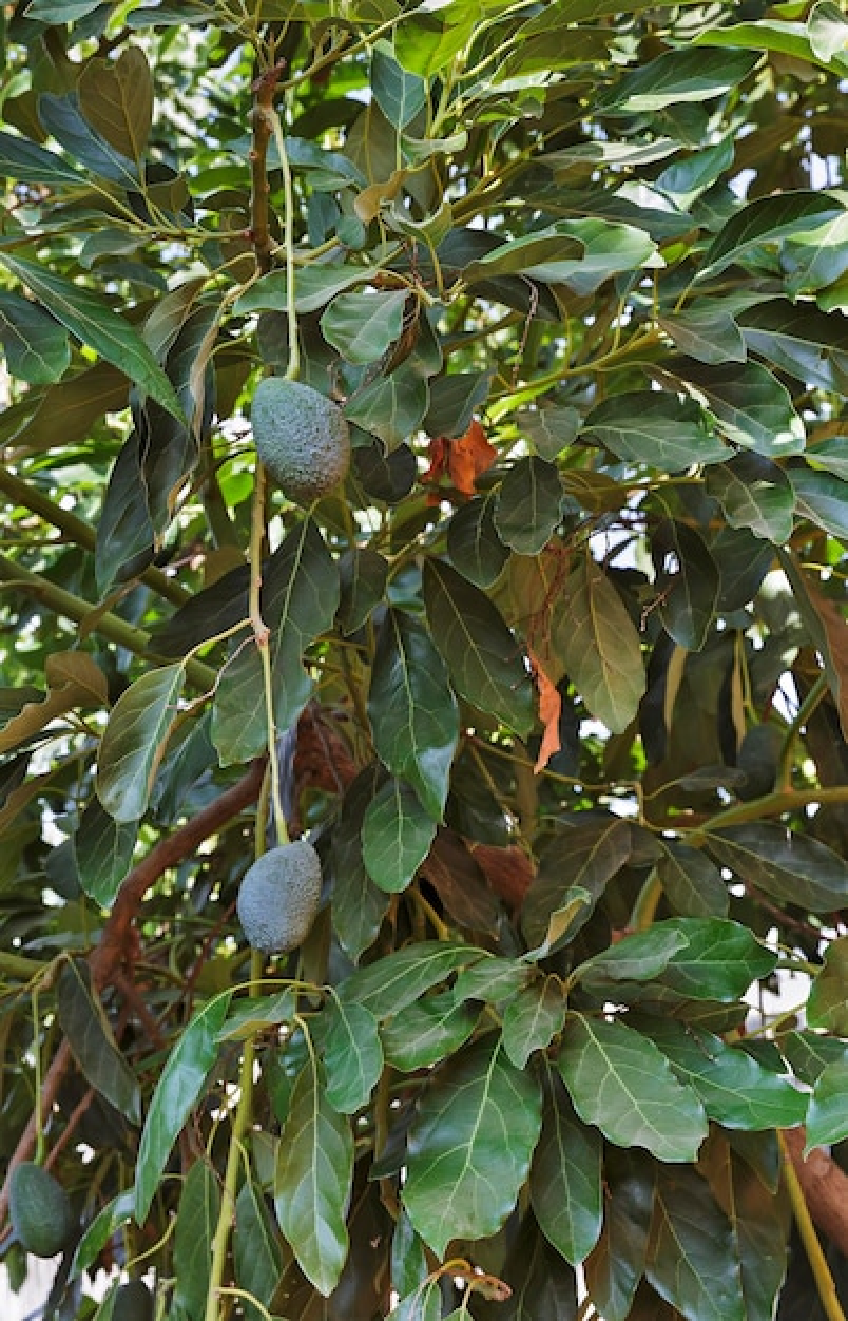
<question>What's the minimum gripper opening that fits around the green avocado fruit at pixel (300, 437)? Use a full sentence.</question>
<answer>The physical width of the green avocado fruit at pixel (300, 437) comes out to 0.2 feet.</answer>
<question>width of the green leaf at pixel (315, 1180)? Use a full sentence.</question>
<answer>The green leaf at pixel (315, 1180) has a width of 0.2 feet.</answer>
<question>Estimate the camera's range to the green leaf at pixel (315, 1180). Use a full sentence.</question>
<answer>The distance from the camera to the green leaf at pixel (315, 1180) is 5.8 feet.</answer>
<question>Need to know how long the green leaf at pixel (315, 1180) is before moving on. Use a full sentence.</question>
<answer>At its longest, the green leaf at pixel (315, 1180) measures roughly 0.6 feet.</answer>
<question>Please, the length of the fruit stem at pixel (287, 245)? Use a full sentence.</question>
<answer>In real life, the fruit stem at pixel (287, 245) is about 0.6 feet long.</answer>
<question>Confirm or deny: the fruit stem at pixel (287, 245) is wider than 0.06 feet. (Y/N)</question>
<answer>N</answer>
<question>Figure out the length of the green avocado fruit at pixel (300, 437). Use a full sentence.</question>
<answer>Taking its longest dimension, the green avocado fruit at pixel (300, 437) measures about 0.3 feet.</answer>
